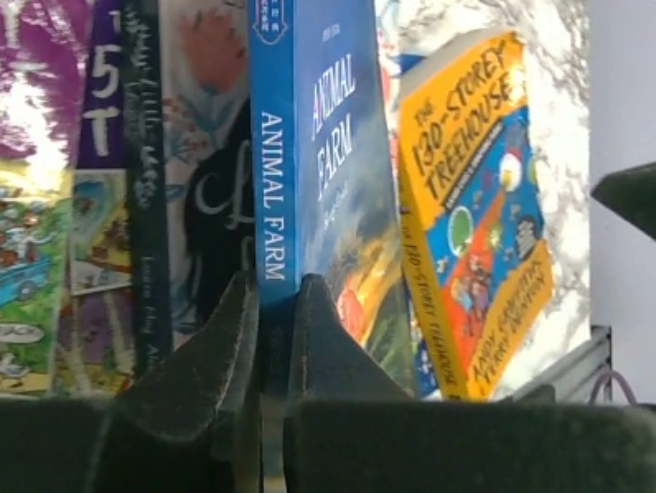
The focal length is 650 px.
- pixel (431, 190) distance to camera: 13.1 inches
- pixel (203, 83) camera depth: 8.1 inches
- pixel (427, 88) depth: 12.8 inches
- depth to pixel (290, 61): 4.4 inches
